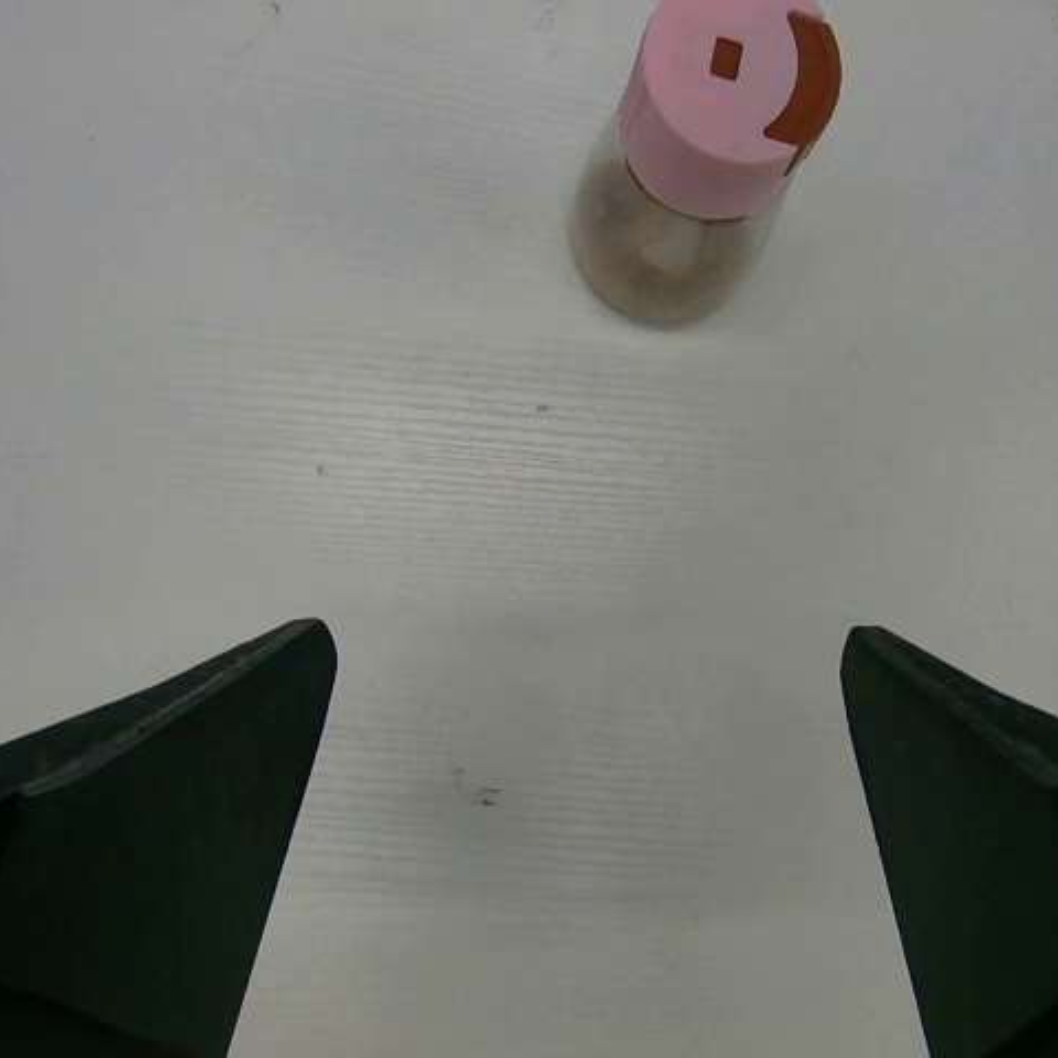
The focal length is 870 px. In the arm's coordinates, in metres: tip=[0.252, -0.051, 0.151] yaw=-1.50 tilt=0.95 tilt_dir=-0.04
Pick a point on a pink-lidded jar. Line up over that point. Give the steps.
Pink-lidded jar: pixel (728, 104)
Going straight down, the gripper lands at: (539, 619)
Error right in the image ≈ 0.034 m
Error up in the image ≈ 0.116 m
Image right, in the arm's axes = (cos(yaw), sin(yaw)) = (cos(-1.50), sin(-1.50)) = (0.071, -0.997)
Image up, in the arm's axes = (-sin(yaw), cos(yaw)) = (0.997, 0.071)
Move = error right · image right + error up · image up = 0.034 · (0.071, -0.997) + 0.116 · (0.997, 0.071) = (0.118, -0.026) m
Goal = tip + move = (0.252, -0.051) + (0.118, -0.026) = (0.370, -0.077) m
Distance to move = √(0.118² + (-0.026)²) = 0.121 m
Lined up before the move (within 0.02 m)? 0.121 ≥ 0.02, so no
